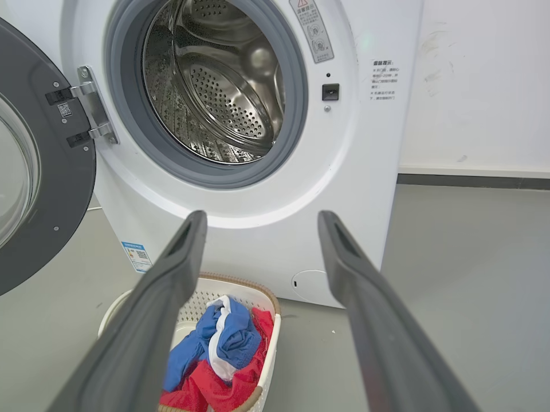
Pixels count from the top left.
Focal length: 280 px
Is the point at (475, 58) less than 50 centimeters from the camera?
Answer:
no
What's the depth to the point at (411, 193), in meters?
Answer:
1.008 meters
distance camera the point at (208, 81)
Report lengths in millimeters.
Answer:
795 millimeters
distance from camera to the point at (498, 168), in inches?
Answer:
37.2 inches
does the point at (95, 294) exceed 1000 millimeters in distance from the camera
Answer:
no
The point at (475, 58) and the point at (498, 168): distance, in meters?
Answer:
0.366 meters
